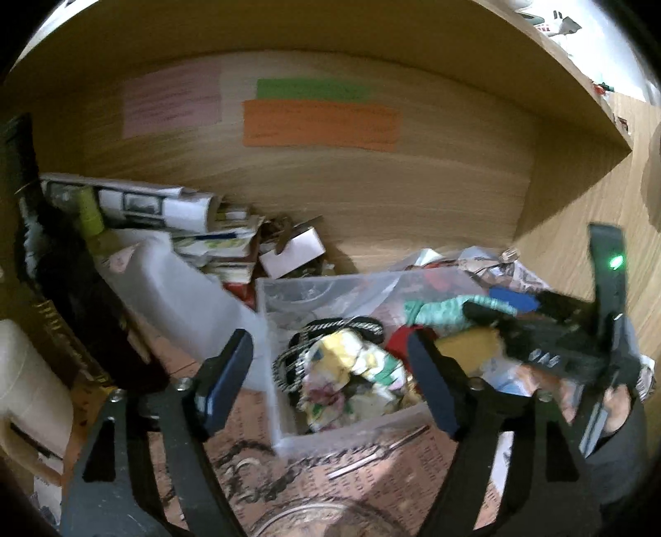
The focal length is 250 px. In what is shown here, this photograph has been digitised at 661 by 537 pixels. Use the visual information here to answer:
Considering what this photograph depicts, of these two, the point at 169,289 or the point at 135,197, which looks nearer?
the point at 135,197

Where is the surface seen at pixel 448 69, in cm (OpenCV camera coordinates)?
(14.5, -24.4, 21.4)

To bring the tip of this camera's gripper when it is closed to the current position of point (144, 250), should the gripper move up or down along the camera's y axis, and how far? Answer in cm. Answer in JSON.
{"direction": "up", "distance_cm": 5.0}

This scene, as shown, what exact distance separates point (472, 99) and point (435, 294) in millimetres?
310

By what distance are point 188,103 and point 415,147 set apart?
0.31 m

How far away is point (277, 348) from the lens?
255 mm

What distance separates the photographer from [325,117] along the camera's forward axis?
27.8cm

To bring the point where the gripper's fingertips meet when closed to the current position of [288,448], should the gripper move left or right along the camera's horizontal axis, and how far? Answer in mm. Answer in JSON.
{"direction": "left", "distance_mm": 25}

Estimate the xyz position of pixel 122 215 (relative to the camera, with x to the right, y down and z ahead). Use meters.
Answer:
(-0.186, -0.047, 0.167)

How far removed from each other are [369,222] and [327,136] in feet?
0.46

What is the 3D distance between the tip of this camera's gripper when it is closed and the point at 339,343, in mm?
45

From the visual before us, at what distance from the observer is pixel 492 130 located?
12.25 inches

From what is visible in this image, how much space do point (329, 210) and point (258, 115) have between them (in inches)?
6.40

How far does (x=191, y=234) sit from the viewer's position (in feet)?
0.69

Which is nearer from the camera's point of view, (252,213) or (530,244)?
(252,213)

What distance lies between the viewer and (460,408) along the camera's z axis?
0.206 feet

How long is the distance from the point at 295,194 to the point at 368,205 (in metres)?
0.11

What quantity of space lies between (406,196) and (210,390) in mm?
359

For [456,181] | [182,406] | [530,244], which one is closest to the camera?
[182,406]

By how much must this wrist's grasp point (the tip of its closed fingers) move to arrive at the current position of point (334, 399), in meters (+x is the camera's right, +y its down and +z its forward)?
(0.003, 0.054, 0.025)

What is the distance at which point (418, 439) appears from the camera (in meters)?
0.18

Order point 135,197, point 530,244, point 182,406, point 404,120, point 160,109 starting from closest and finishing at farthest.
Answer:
point 182,406 → point 135,197 → point 160,109 → point 404,120 → point 530,244

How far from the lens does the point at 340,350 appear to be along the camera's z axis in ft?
0.56

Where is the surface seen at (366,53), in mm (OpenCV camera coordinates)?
(44, -256, 220)

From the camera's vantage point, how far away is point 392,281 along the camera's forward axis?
295 millimetres

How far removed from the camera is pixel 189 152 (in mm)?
264
